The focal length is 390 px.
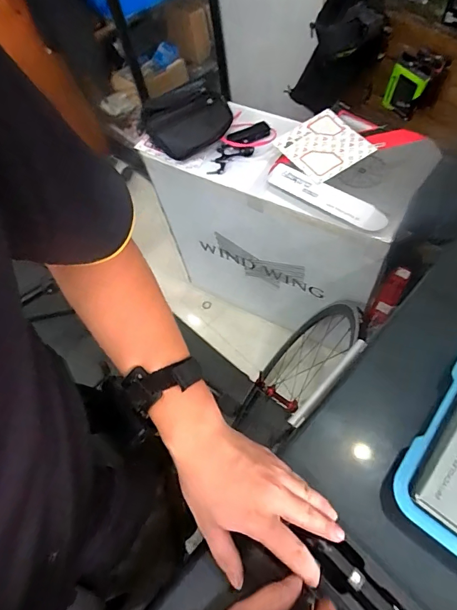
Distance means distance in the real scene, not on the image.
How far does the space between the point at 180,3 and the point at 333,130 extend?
851 millimetres

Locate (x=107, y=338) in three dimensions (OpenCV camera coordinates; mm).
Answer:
(-112, 30, 376)

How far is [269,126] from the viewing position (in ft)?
3.28

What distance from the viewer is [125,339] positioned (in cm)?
37.3

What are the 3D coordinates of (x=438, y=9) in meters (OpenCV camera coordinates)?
(0.591, -0.834, 1.024)

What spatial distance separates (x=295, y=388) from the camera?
1.09 metres

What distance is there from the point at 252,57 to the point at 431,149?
83.5 centimetres

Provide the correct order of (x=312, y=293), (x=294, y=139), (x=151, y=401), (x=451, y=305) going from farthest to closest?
(x=312, y=293) > (x=294, y=139) > (x=451, y=305) > (x=151, y=401)

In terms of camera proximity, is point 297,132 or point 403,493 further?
point 297,132

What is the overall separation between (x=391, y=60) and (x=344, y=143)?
0.49m

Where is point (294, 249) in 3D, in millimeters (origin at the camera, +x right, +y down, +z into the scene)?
(176, -148, 1024)

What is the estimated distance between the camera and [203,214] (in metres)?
1.14

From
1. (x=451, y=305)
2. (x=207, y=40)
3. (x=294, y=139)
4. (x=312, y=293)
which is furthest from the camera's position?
(x=207, y=40)

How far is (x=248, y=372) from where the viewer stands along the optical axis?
4.642ft

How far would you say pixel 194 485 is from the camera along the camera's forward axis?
1.184 feet

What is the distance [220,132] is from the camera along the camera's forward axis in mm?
976

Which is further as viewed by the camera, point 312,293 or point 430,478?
point 312,293

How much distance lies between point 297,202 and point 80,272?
2.004 ft

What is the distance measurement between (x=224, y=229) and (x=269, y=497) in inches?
34.73

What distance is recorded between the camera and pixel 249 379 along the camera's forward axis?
1.41 m

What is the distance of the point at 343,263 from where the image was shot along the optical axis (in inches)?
37.52

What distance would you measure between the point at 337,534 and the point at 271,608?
10.6cm
